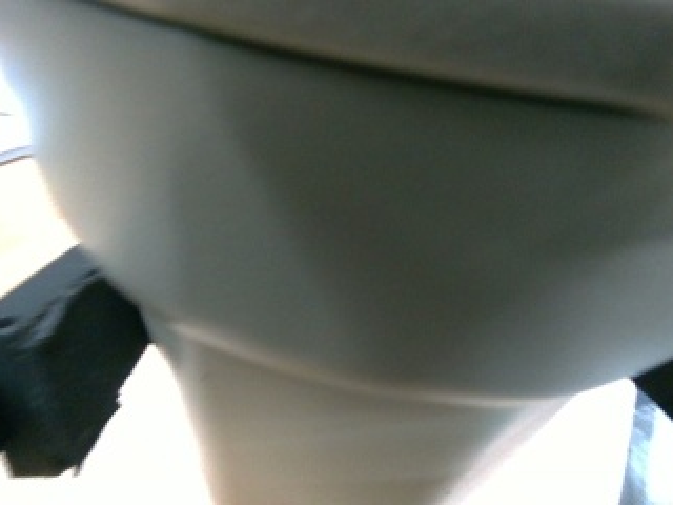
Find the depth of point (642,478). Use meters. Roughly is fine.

about 0.15 m

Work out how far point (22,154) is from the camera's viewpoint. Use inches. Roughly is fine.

about 10 in

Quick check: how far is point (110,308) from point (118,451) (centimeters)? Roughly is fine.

about 9 cm

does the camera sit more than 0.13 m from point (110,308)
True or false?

false

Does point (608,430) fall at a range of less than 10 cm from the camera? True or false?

false

